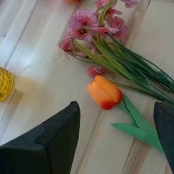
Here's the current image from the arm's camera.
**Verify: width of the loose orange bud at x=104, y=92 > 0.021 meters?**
Yes

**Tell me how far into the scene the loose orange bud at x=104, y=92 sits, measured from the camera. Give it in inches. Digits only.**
8.6

